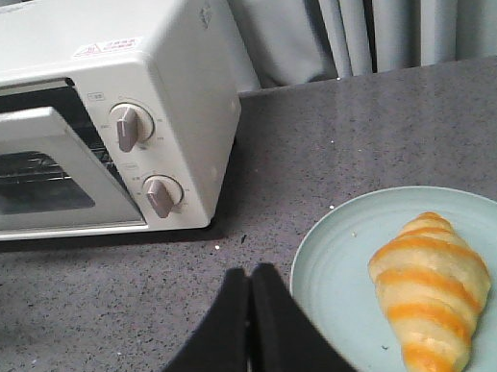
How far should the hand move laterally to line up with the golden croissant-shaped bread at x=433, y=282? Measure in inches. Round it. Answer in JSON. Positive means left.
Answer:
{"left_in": -5}
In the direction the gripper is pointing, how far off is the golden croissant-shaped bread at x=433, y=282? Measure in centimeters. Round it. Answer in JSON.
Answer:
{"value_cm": 18}
